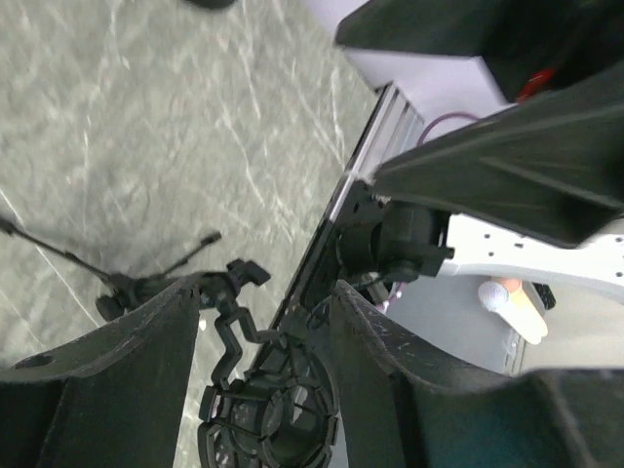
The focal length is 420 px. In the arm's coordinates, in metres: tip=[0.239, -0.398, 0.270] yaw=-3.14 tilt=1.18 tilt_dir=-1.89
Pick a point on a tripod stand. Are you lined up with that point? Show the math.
Tripod stand: at (132, 290)
Going straight down, the gripper lands at: (96, 299)
Offset right in the picture ≈ 0.018 m
Offset up in the picture ≈ 0.006 m
Picture right, in the arm's axes = (cos(yaw), sin(yaw)) = (cos(-3.14), sin(-3.14)) = (-1.000, -0.002)
Picture up, in the arm's axes = (-sin(yaw), cos(yaw)) = (0.002, -1.000)
Move = offset right × picture right + offset up × picture up = 0.018 × (-1.000, -0.002) + 0.006 × (0.002, -1.000) = (-0.018, -0.006) m
Goal = tip + move = (0.239, -0.398) + (-0.018, -0.006) = (0.221, -0.404) m
Distance to move = √((-0.018)² + (-0.006)²) = 0.019 m
Lined up (within 0.02 m)? 0.019 < 0.02, so yes
